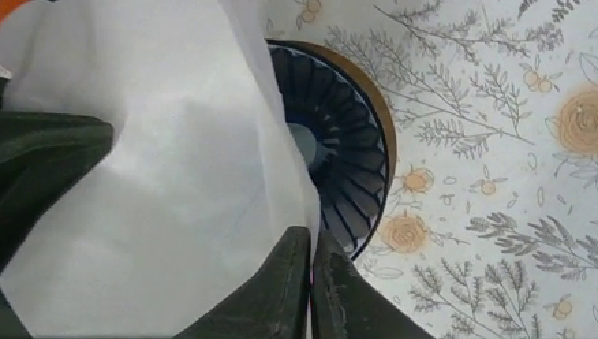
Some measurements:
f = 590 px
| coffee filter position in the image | (x=165, y=146) |
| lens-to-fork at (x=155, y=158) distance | Not visible |
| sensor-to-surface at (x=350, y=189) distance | 26 centimetres |
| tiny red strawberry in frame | NO |
